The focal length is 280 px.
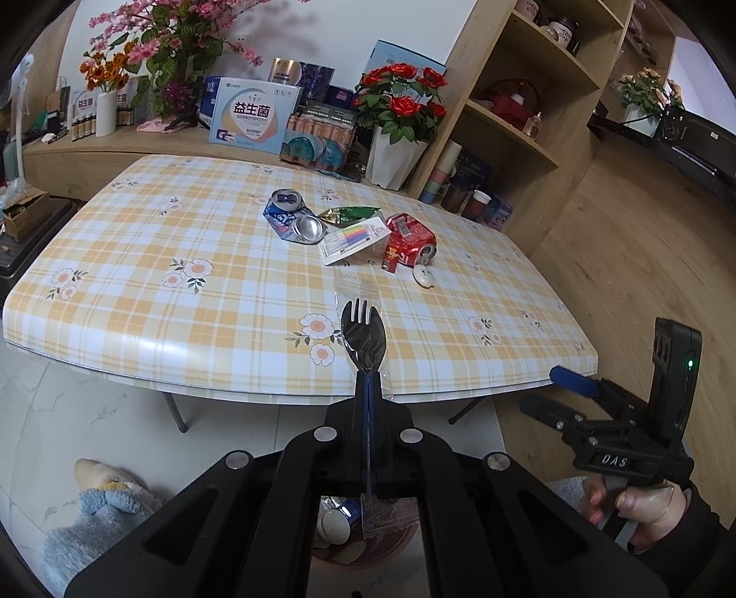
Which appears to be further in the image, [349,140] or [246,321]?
[349,140]

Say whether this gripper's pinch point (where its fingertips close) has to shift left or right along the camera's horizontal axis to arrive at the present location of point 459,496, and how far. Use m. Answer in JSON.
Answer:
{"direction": "right", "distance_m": 0.022}

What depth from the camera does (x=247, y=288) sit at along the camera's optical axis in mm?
323

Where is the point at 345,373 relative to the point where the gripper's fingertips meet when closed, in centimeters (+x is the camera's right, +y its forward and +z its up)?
(-2.2, 16.6, -3.7)

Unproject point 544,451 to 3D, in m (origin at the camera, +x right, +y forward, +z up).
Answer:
(0.577, 0.692, -0.469)

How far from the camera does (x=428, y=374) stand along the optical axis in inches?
13.27

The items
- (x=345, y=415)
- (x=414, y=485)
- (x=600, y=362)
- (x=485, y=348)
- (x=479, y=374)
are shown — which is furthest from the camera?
(x=600, y=362)

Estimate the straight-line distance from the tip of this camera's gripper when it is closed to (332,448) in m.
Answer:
0.057

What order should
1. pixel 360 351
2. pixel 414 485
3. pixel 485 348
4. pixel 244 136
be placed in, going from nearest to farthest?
pixel 414 485 < pixel 360 351 < pixel 485 348 < pixel 244 136

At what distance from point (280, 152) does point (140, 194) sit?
1.543 ft

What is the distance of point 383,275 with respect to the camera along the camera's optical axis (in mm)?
443

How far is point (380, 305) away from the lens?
1.277 ft

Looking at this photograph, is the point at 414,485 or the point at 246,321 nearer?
the point at 414,485

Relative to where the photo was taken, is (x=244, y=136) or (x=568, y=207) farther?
(x=568, y=207)

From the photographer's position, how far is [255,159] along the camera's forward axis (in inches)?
28.13

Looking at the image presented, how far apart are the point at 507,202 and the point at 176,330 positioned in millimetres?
1153

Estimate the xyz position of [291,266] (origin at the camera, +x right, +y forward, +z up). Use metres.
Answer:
(-0.103, 0.380, 0.055)

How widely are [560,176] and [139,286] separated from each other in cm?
114.7

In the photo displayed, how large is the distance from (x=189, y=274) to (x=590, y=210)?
43.32 inches

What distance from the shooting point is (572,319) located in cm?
66.2

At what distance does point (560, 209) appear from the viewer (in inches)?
32.22

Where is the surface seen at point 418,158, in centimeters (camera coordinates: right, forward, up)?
(16.4, 79.6, 46.1)

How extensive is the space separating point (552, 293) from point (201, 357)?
867mm

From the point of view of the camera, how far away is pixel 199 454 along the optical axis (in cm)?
53.6

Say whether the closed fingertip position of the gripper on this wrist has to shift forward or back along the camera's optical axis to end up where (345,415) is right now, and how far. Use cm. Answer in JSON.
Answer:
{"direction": "back", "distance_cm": 3.6}

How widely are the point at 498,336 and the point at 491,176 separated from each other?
93.9cm

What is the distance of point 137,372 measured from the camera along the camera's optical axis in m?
0.211
